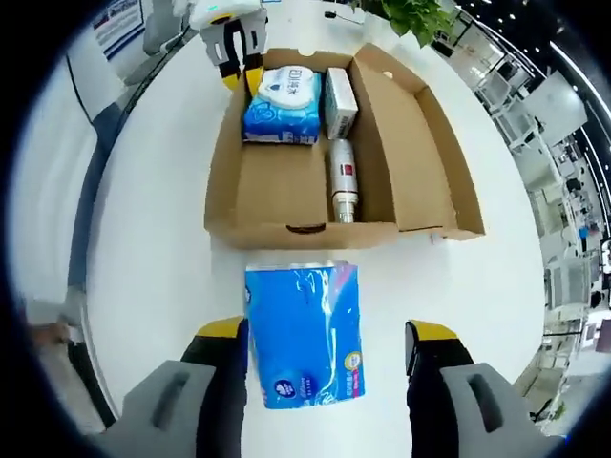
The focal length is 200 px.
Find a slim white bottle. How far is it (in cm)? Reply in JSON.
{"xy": [345, 190], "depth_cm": 22.3}
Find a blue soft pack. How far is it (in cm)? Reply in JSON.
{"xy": [281, 114], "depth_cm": 21.1}
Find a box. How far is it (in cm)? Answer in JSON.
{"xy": [268, 202], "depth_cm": 23.1}
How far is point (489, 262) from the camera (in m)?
0.292
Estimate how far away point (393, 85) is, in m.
0.261
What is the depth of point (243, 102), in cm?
20.5
